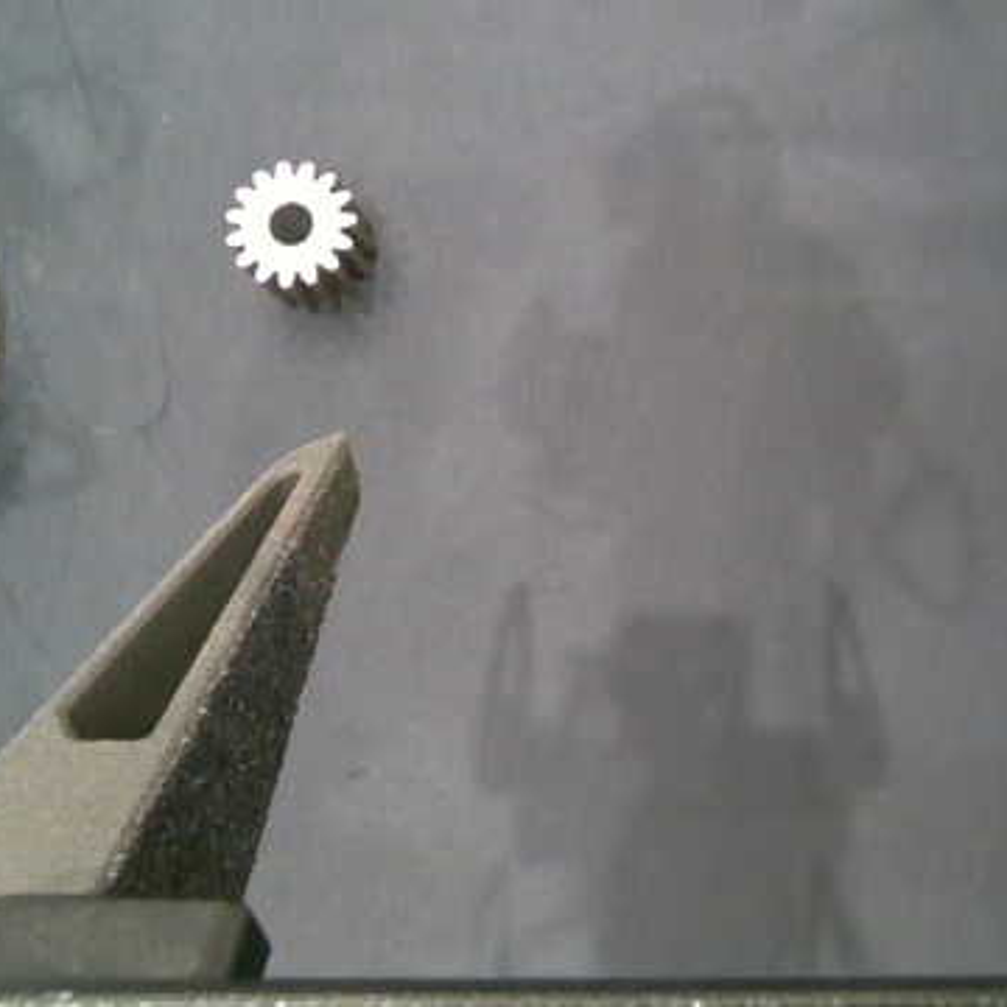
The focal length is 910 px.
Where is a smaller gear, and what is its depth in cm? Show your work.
Location: (303, 239)
Edges: (259, 279), (348, 190)
Size in pixels = sqrt((348 - 259)^2 + (279 - 190)^2) = 126 px
Real size: about 4.0 cm
Distance = focal length * real size / size in pixels = 910 * 4.0 / 126 = 28.9 cm
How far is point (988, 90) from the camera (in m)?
0.319
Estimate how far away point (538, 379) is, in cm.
31.0
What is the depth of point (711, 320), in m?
0.311
